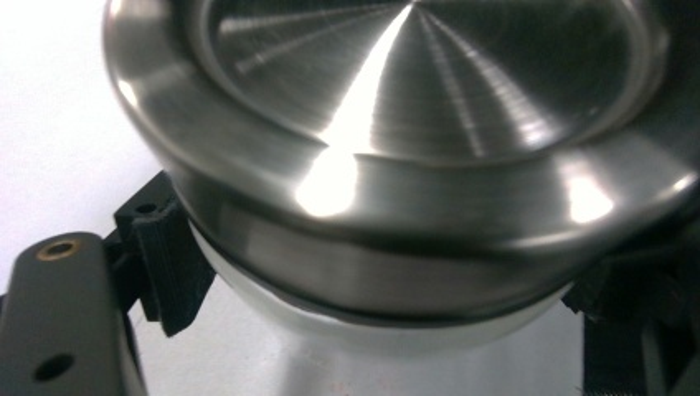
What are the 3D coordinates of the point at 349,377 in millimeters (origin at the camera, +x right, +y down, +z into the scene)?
(0, 80, 160)

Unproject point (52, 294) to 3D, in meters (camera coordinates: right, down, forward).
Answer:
(-0.050, 0.016, 0.059)

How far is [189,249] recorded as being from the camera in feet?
0.270

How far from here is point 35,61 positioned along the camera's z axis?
0.241 m

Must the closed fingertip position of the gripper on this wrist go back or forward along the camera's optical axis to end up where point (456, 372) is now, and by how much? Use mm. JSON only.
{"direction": "forward", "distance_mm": 56}

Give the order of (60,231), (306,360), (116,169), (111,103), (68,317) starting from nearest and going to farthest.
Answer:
(68,317) < (306,360) < (60,231) < (116,169) < (111,103)

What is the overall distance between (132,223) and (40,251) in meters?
0.016

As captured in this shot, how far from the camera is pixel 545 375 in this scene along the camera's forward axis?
166 mm

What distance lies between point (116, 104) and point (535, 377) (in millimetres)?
283

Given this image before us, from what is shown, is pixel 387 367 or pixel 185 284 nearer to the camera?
pixel 185 284

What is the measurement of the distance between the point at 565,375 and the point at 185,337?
177mm

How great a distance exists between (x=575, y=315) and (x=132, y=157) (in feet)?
0.847

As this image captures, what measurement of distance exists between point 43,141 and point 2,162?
2.2 cm

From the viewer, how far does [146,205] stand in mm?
79

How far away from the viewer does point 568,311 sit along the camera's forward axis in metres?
0.182

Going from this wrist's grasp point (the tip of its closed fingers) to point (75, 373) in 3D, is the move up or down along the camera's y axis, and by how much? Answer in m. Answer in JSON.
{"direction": "down", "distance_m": 0.028}

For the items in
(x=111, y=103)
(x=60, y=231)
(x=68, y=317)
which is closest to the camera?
(x=68, y=317)

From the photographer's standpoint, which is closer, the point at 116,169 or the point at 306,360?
the point at 306,360

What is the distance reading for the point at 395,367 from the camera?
0.163 m

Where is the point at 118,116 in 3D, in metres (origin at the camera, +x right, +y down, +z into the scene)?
(-0.146, -0.052, 0.223)

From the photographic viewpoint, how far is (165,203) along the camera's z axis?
0.256 feet

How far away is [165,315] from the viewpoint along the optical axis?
0.081 m

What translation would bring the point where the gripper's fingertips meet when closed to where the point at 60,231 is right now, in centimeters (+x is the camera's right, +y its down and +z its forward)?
(-15.5, 2.2, 7.6)

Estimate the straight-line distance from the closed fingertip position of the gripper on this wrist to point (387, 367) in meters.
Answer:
0.099

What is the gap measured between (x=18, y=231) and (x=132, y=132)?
3.03 inches

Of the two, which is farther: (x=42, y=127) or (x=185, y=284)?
(x=42, y=127)

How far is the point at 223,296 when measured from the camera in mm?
173
